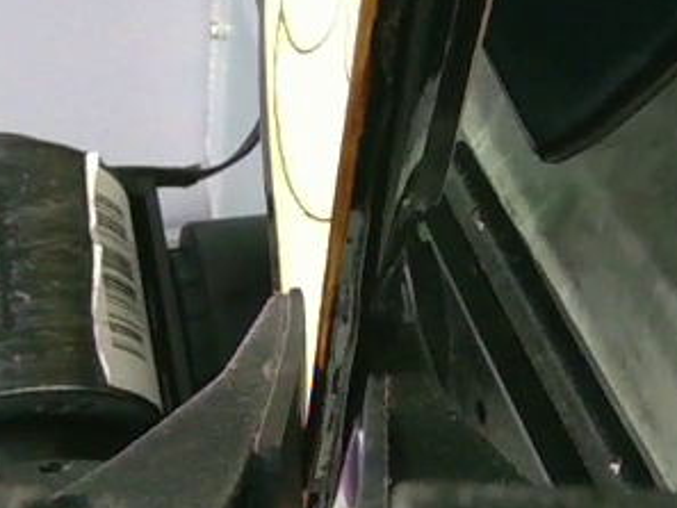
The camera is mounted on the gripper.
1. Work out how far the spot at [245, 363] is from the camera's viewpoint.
0.118 meters
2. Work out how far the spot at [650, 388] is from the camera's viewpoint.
0.188 meters
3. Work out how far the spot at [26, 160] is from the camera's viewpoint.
0.231 meters
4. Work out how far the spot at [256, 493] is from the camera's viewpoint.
0.092 meters
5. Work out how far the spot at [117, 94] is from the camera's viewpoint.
0.558 meters
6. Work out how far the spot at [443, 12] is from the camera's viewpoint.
0.085 meters
